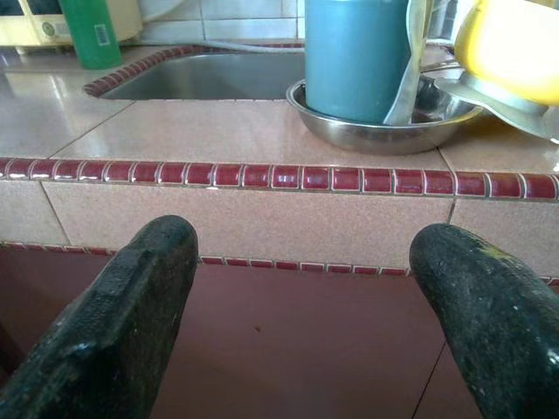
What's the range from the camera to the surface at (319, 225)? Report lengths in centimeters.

23.6 centimeters.

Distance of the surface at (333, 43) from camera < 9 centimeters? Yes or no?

No.

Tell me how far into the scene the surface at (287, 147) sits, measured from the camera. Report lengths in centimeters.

25.8 centimeters.

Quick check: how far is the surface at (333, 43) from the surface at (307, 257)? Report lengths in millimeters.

144 millimeters.

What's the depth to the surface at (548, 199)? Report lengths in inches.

8.1 inches.

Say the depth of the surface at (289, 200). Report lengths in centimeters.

22.8 centimeters.

